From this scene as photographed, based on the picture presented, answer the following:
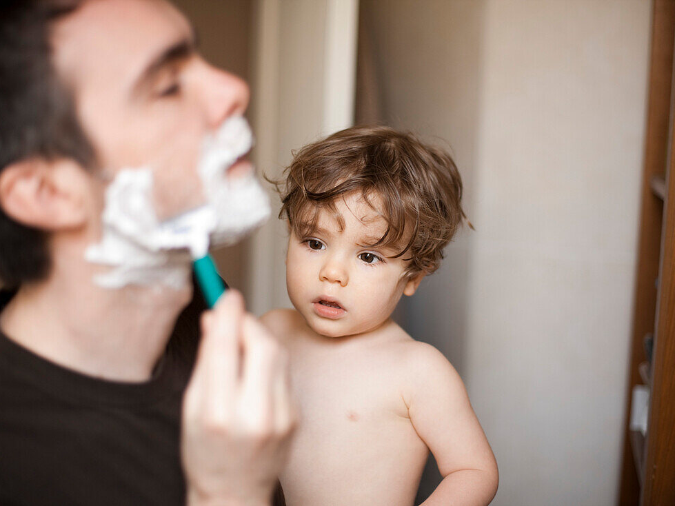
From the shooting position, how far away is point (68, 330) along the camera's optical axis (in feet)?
1.39

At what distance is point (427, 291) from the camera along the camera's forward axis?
1.18 meters

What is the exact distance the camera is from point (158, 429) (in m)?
0.46

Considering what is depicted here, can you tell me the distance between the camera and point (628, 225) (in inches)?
46.9

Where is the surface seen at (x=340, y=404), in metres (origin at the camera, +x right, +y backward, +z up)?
(0.00, -0.71, -0.16)

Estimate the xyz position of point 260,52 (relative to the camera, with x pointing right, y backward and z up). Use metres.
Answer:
(-0.07, -0.56, 0.17)

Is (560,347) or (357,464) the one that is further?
(560,347)

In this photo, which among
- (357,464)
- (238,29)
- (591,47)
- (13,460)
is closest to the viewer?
(13,460)

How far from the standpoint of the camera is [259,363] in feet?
1.31

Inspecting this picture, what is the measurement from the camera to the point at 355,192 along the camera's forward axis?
2.34 feet

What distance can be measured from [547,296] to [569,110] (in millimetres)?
331

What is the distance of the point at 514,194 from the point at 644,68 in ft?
0.97

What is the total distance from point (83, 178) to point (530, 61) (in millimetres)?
922

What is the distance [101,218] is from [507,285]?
931mm

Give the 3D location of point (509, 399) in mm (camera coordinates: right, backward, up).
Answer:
(313, -1210, -267)

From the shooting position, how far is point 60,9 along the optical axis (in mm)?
386

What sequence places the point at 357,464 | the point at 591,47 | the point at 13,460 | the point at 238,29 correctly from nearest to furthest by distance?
the point at 13,460 → the point at 238,29 → the point at 357,464 → the point at 591,47

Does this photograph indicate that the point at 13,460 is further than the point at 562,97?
No

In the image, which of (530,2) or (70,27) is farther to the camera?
(530,2)

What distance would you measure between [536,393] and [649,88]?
565mm

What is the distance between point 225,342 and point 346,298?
0.31 m

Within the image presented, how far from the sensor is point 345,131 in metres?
0.77

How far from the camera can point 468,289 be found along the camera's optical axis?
1.21m
